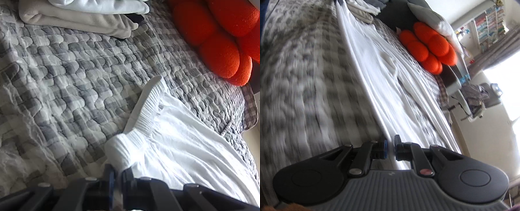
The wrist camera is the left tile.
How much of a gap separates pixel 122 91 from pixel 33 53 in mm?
129

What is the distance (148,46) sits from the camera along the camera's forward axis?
385mm

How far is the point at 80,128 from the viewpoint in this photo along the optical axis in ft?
0.722

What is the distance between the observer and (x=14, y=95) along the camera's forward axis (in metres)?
0.176

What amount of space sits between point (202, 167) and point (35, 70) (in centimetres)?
25.5

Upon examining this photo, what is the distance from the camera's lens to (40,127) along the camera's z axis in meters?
0.171

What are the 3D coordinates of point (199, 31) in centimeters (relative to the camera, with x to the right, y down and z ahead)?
(17.7, -18.7, 50.2)

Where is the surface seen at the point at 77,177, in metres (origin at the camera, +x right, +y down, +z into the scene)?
(-0.044, 0.061, 0.173)

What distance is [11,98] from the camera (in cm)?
17.3

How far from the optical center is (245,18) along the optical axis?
0.447 m

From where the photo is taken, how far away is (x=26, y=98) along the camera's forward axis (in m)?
0.179

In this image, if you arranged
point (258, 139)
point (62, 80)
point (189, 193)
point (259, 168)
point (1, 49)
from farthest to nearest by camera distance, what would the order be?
1. point (258, 139)
2. point (259, 168)
3. point (62, 80)
4. point (1, 49)
5. point (189, 193)

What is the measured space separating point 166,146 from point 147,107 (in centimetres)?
5.7

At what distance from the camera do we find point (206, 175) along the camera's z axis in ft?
0.960

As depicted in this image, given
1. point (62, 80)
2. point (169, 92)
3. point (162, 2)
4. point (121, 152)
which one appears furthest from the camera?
point (162, 2)

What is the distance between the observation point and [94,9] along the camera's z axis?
25.7 centimetres

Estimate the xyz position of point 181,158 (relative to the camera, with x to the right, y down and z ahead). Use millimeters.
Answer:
(71, 71, 280)

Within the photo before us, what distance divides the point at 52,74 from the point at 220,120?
14.07 inches

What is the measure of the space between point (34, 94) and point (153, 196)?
0.475ft

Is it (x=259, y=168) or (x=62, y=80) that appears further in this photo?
(x=259, y=168)

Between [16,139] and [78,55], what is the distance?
0.150 meters

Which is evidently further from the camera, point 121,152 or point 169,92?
point 169,92

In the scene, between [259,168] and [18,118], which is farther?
[259,168]
